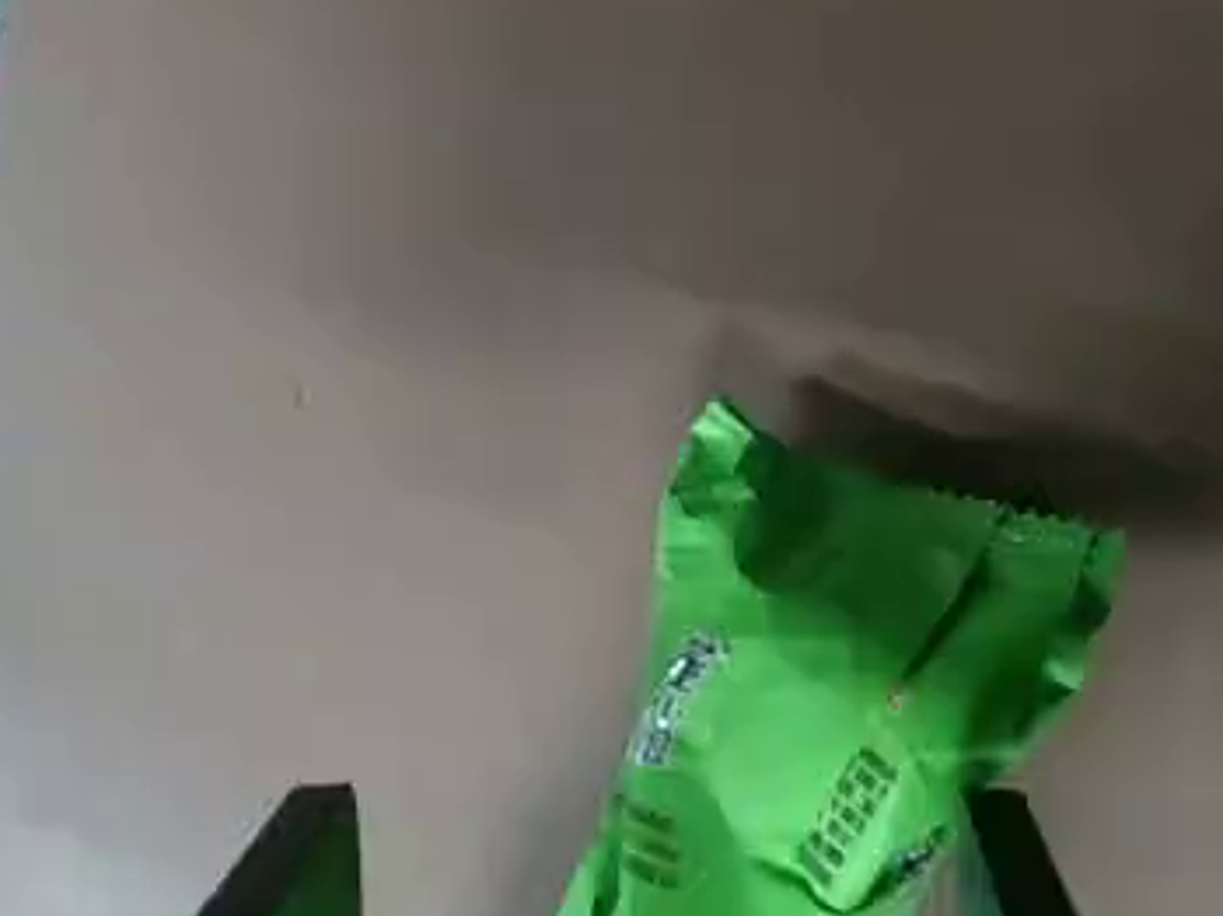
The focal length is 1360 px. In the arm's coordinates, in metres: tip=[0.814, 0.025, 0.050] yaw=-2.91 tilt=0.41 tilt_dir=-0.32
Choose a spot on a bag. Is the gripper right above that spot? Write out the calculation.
Bag: pixel (822, 795)
Where the gripper would land: (671, 822)
Offset right in the image ≈ 0.016 m
Offset up in the image ≈ 0.003 m
Image right, in the arm's axes = (cos(yaw), sin(yaw)) = (cos(-2.91), sin(-2.91)) = (-0.973, -0.230)
Image up, in the arm's axes = (-sin(yaw), cos(yaw)) = (0.230, -0.973)
Move = offset right · image right + offset up · image up = 0.016 · (-0.973, -0.230) + 0.003 · (0.230, -0.973) = (-0.015, -0.007) m
Goal = tip + move = (0.814, 0.025) + (-0.015, -0.007) = (0.799, 0.018) m
Length of the move = √((-0.015)² + (-0.007)²) = 0.017 m
Lined up (within 0.02 m)? 0.017 < 0.02, so yes
